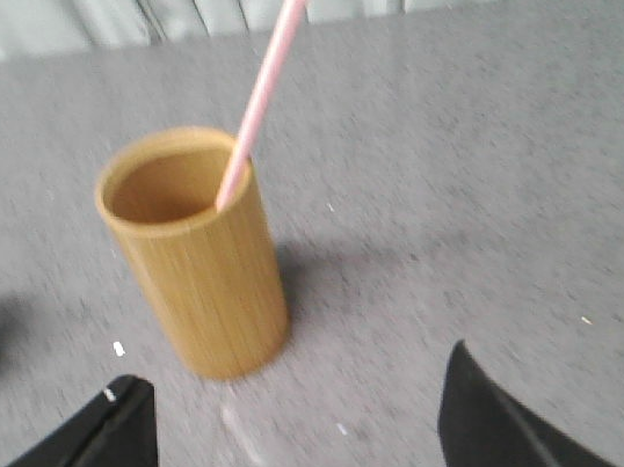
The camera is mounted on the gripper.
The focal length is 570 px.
If you measured the cup at (x=202, y=262) with a tape, what would you get along its longest side (inches)? Format: JSON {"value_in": 5.9}
What's the depth to the cup at (x=202, y=262) (inches)? Format: JSON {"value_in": 10.9}
What's the distance from my viewpoint to the pink-white chopstick (inches)? Format: JSON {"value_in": 11.0}
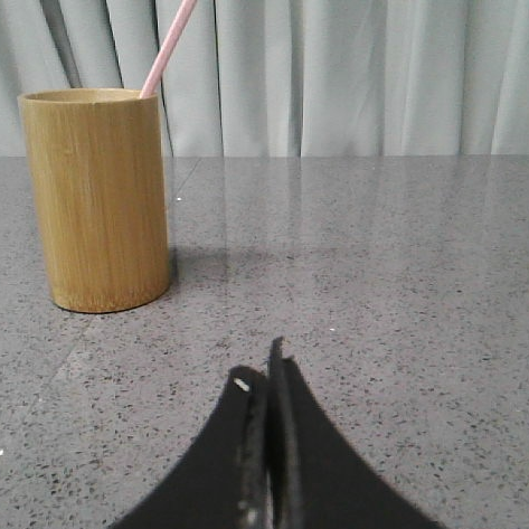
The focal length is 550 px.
What's the depth to the pink-white chopstick (inches)? Format: JSON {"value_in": 13.1}
What's the distance from my viewpoint to the cup (inches)? Format: JSON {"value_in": 12.1}
